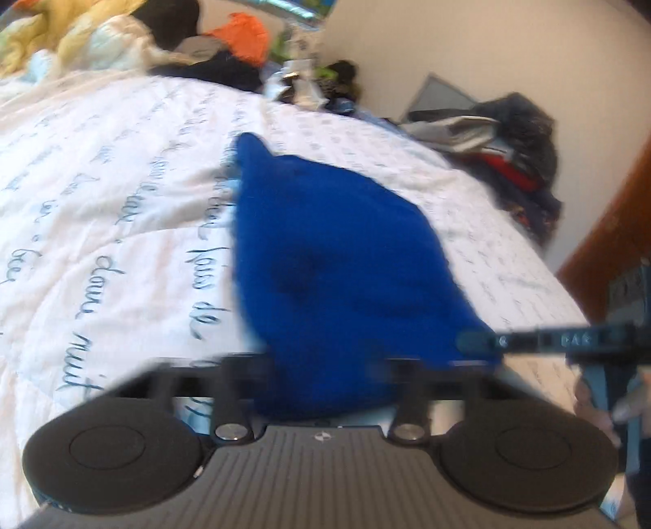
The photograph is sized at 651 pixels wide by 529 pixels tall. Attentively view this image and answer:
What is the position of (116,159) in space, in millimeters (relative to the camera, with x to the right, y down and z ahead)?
(-196, -109, 229)

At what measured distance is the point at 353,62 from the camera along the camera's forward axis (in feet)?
8.233

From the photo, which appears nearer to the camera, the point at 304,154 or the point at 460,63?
the point at 304,154

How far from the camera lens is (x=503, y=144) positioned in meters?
1.447

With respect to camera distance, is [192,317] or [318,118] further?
[318,118]

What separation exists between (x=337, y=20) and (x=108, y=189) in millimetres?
2943

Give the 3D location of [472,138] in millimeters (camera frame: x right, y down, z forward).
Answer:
(893, -782, 1489)

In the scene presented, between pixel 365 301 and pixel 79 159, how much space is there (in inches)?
11.39

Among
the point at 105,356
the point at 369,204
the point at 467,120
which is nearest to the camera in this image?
the point at 105,356

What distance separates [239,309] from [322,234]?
81mm

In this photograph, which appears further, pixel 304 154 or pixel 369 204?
pixel 304 154

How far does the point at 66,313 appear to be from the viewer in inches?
4.71

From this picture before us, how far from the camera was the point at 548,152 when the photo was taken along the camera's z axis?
139.5 cm

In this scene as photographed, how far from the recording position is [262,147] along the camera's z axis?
0.279 metres

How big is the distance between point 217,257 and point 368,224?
5.07 inches

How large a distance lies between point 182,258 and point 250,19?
5.357 ft

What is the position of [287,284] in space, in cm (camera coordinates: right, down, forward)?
(-1.9, 0.7, 17.6)

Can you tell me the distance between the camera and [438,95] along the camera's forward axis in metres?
2.036

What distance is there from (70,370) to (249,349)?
0.100 m

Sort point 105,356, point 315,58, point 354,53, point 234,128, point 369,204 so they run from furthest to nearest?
point 354,53 → point 315,58 → point 234,128 → point 369,204 → point 105,356

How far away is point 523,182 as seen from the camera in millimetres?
1453

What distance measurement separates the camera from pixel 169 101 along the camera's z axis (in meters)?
0.394

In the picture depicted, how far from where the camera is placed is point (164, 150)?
274 mm
